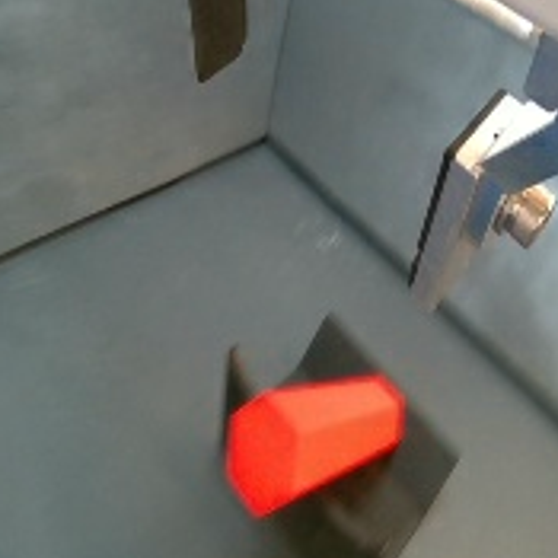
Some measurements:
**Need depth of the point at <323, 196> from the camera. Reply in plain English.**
52.7 centimetres from the camera.

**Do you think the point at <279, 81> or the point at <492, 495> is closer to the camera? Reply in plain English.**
The point at <492, 495> is closest.

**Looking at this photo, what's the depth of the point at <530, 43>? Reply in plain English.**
That's 46.1 centimetres.

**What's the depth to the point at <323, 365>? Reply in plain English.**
38.0 centimetres or so.

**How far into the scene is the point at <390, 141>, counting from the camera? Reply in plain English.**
50.1 centimetres.

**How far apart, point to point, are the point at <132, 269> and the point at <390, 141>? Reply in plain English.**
26.8 centimetres

